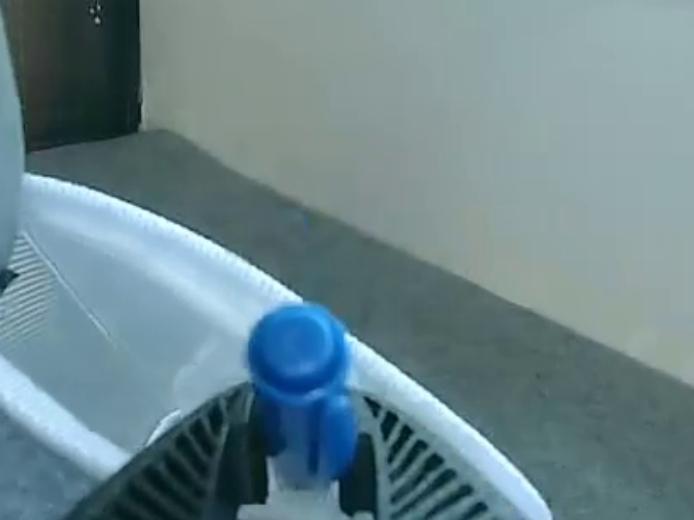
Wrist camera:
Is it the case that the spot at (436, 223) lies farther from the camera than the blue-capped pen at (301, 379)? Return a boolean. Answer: true
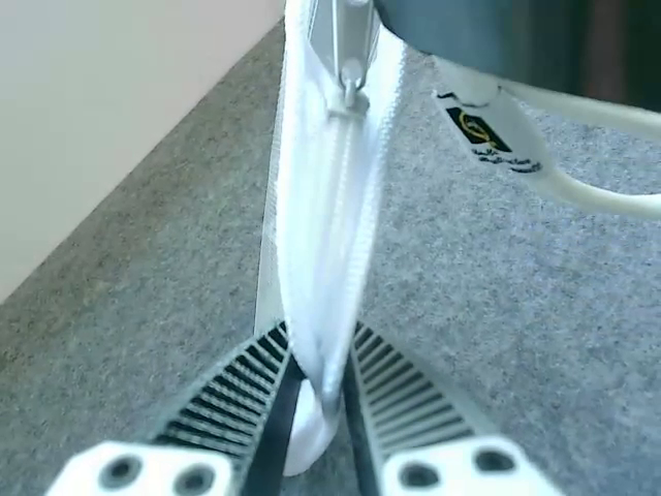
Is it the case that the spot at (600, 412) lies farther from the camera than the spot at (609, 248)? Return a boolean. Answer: false
